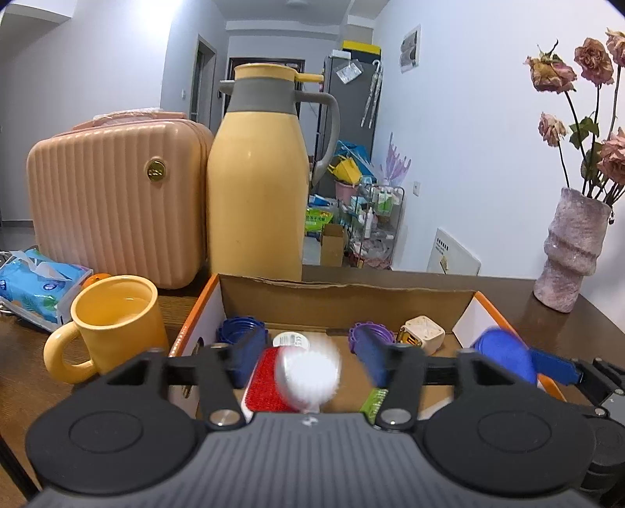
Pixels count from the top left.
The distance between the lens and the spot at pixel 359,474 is 4.2 centimetres.
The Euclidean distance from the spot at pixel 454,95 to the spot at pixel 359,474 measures 165.4 centimetres.
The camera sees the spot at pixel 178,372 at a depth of 9.0 centimetres.
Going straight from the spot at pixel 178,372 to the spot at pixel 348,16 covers 393.0 centimetres.
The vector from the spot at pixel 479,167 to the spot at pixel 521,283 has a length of 74.6 centimetres.
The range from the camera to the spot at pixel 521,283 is 54.1 centimetres.
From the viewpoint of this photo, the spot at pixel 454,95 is 121.6 centimetres away.
